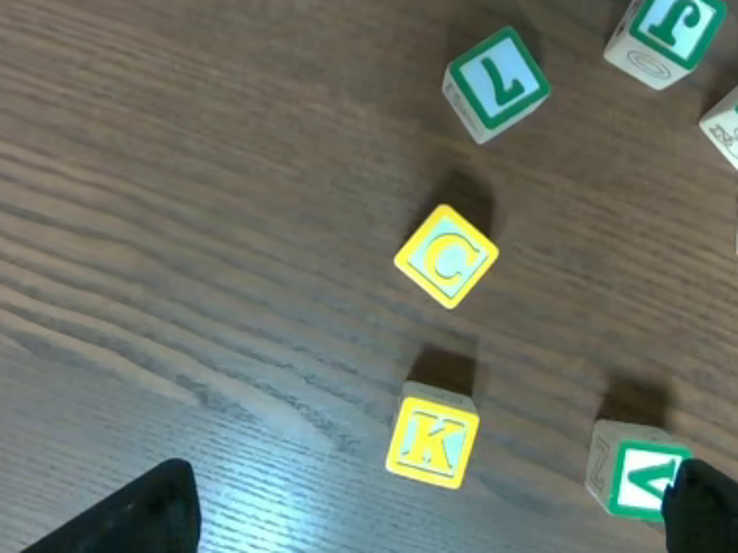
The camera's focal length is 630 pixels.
I want to know how far pixel (331, 356) is from the camera. Answer in a sentence.
The distance between the camera and pixel (331, 356) comes out to 27.2 cm.
I want to know how far pixel (173, 297) is from the camera. Answer in a sentence.
The distance between the camera and pixel (173, 297) comes out to 27.5 cm.
I want to know how far pixel (59, 522) is from the camera. Answer in a sentence.
The distance between the camera and pixel (59, 522) comes out to 28.0 cm.
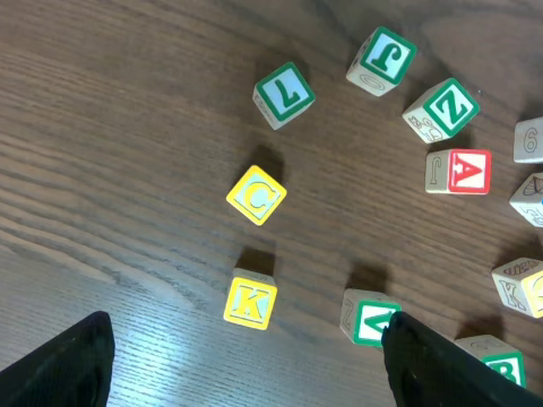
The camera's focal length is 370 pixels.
I want to know how far pixel (485, 293) is from the camera. Answer in a sentence.
The distance between the camera and pixel (485, 293) comes out to 29.2 cm.
I want to know how far pixel (69, 187) is from the camera. Answer in a sentence.
The distance between the camera and pixel (69, 187) comes out to 25.7 cm.
I want to know how far pixel (187, 131) is from the camera. Answer in a sentence.
The distance between the camera and pixel (187, 131) comes out to 26.5 cm.
